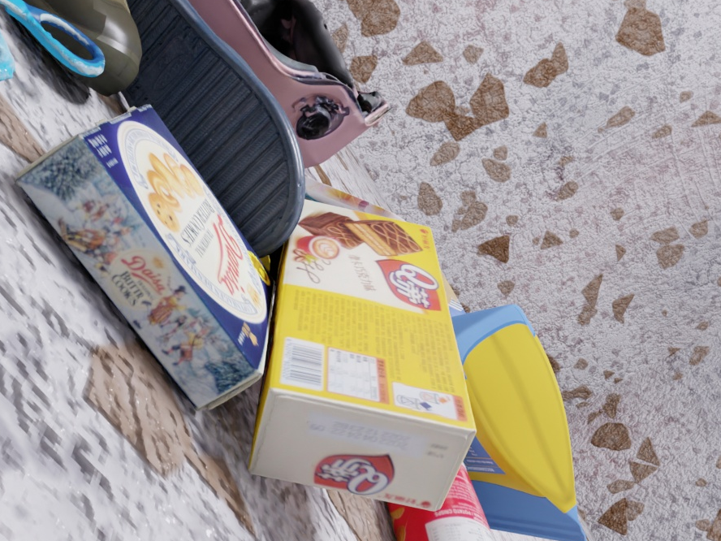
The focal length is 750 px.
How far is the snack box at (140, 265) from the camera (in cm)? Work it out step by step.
Edge pixels: (71, 138), (260, 377)
Real size ≈ 17.0 cm
Size in pixels = √((260 − 71)² + (377 − 138)²) = 305 px
Distance from the camera = focal length × real size ÷ size in pixels = 750 × 17.0 ÷ 305 = 41.8 cm
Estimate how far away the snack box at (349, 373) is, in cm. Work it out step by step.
Edge pixels: (398, 220), (355, 494)
Real size ≈ 17.8 cm
Size in pixels = √((398 − 355)² + (494 − 220)²) = 277 px
Distance from the camera = focal length × real size ÷ size in pixels = 750 × 17.8 ÷ 277 = 48.2 cm
